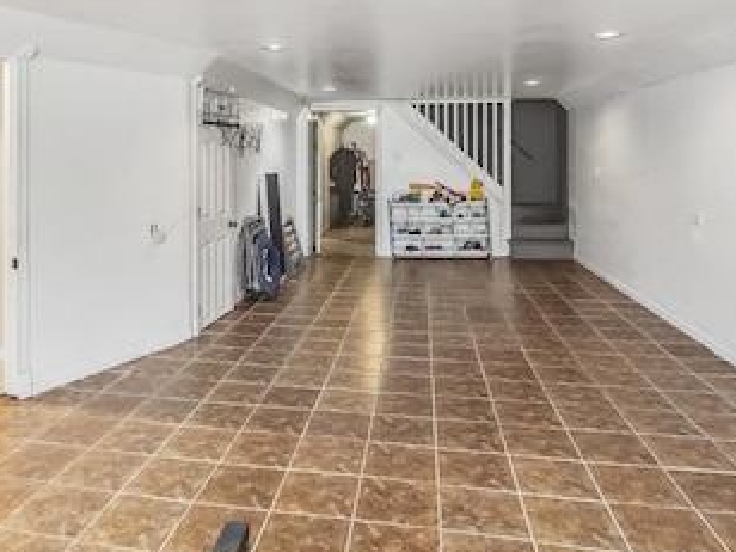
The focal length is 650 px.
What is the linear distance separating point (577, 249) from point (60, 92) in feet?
24.6

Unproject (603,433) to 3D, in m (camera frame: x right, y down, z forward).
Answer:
(1.20, 0.80, 3.66)

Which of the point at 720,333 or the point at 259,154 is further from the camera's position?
the point at 259,154

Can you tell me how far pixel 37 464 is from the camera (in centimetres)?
302

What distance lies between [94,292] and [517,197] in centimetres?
762

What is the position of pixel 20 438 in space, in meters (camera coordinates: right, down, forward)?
(-1.83, 0.84, 3.29)

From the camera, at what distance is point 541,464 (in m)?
3.28

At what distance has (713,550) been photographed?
265 centimetres

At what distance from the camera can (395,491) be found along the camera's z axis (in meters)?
2.97

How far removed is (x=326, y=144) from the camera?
12.5 meters

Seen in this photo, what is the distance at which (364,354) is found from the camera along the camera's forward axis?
4.97 m

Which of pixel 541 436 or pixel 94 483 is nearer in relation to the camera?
pixel 94 483

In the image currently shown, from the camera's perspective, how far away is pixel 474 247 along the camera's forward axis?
9544mm

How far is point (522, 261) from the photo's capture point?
941 centimetres

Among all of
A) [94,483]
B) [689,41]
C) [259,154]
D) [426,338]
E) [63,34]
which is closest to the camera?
[94,483]

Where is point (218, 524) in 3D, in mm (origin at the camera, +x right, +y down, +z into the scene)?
(-608, 974, 2620)

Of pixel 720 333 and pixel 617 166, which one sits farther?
pixel 617 166

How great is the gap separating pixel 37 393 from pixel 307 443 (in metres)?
1.78

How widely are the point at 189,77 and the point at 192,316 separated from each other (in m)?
1.91

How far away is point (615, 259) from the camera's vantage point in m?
7.63

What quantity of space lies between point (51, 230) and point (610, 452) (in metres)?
3.39

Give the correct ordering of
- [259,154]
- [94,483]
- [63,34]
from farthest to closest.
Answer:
[259,154]
[63,34]
[94,483]

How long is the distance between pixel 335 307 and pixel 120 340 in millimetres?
2461
